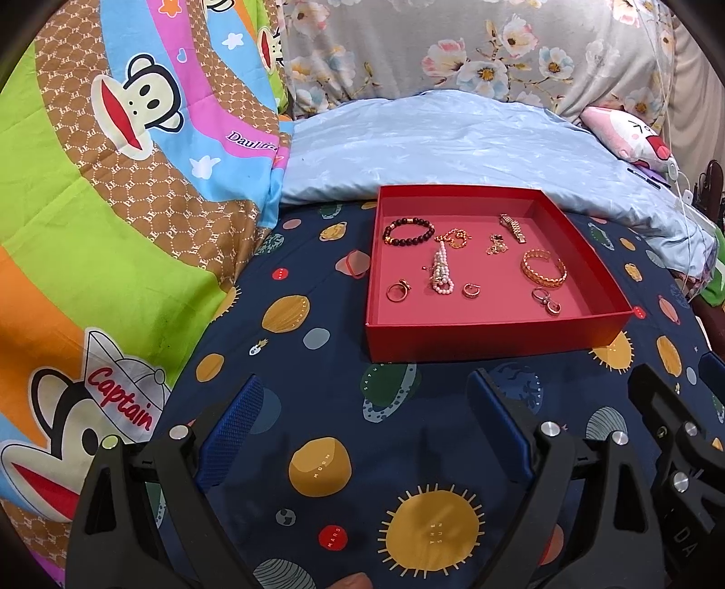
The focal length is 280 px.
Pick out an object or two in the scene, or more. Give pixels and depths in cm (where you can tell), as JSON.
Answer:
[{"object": "monkey-print blanket", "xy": [113, 203]}, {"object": "light blue quilt", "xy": [453, 149], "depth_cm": 48.9}, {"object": "gold cuff bangle", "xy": [542, 268]}, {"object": "red tray", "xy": [490, 337], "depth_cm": 18.8}, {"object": "dark bead bracelet", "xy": [408, 231]}]

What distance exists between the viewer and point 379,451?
0.173 metres

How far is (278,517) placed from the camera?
14.0 centimetres

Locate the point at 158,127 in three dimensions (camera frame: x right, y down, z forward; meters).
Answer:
(-0.326, -0.267, 0.295)

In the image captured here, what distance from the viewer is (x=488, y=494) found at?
5.42 inches

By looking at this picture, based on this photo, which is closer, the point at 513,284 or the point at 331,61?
the point at 513,284

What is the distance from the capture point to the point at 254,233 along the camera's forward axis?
360mm

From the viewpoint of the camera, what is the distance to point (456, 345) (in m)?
0.198

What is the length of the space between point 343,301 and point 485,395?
20.2cm

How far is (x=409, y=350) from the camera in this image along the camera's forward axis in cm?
20.7

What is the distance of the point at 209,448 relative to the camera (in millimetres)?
65

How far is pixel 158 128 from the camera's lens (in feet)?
0.965

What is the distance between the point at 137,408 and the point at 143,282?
12.7 cm

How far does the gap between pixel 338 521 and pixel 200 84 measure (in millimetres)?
720

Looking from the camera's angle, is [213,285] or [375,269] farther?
[213,285]

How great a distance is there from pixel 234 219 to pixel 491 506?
0.426 m

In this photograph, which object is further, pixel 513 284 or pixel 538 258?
pixel 538 258

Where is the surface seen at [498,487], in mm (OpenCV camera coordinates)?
(93, 132, 140)
